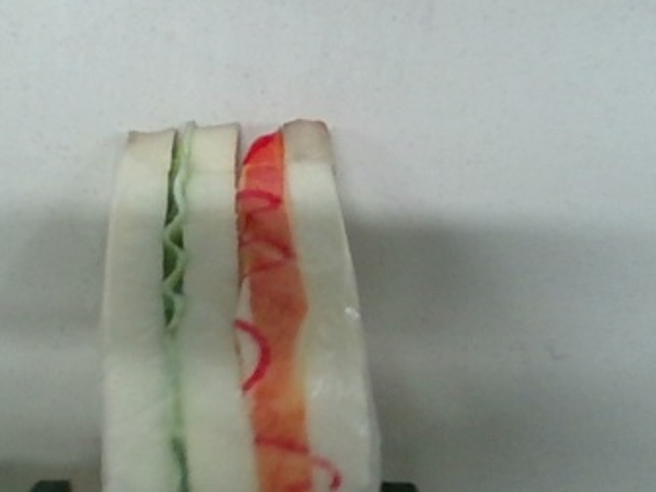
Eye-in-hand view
- Find the real distance, not the image one, between point [539, 235] and point [313, 198]. I need it in centimetres. Tell me briefly.
- About 7.4 centimeters.
- What distance separates point [371, 14] from point [92, 188]? I need it in centimetres. Tell me briefly.
- About 7.9 centimeters apart.
- I'd like the distance from the camera to point [371, 14]. I need it in centimetres. Tell me briefly.
- About 18.5 centimeters from the camera.
